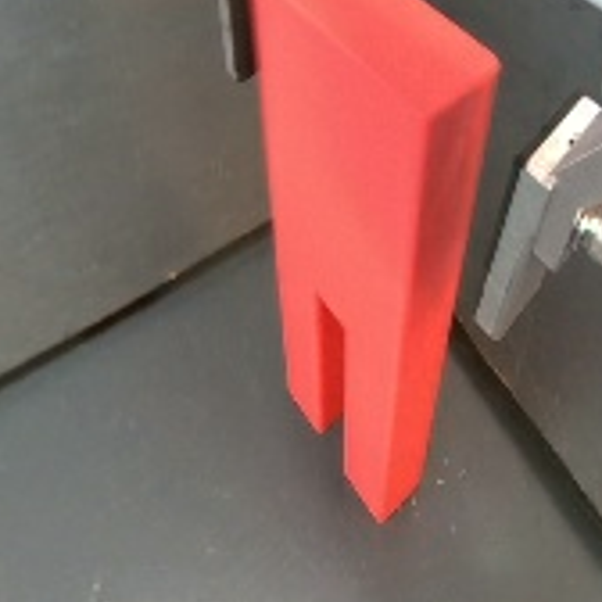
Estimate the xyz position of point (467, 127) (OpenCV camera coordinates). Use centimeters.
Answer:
(3.6, -2.8, 11.8)

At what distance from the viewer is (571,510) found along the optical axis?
223 millimetres

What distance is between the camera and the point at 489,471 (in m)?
0.233

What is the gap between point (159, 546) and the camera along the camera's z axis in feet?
0.751

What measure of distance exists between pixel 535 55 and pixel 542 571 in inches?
6.48

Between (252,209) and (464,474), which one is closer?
(464,474)

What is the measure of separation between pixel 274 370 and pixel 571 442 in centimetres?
12.9

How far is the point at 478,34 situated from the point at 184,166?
0.152m

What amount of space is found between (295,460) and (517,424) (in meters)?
0.097

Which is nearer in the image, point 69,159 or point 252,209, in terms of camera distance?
point 69,159

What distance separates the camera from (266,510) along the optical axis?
23.3cm

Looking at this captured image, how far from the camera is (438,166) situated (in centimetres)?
11.8

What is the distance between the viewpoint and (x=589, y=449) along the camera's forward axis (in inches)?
8.40

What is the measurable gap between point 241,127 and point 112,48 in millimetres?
67

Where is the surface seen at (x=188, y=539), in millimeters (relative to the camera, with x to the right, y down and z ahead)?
(-45, 72, 230)

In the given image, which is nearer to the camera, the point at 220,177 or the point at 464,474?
the point at 464,474

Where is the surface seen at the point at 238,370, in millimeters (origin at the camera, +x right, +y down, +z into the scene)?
(-29, 24, 265)

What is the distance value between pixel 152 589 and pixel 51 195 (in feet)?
0.457

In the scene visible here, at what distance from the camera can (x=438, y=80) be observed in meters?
0.113

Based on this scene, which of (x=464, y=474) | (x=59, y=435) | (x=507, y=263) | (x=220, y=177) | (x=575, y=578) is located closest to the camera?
(x=507, y=263)

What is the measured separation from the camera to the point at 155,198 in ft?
0.908

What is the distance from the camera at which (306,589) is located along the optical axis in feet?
0.711

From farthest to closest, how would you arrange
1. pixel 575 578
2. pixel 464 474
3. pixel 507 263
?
1. pixel 464 474
2. pixel 575 578
3. pixel 507 263
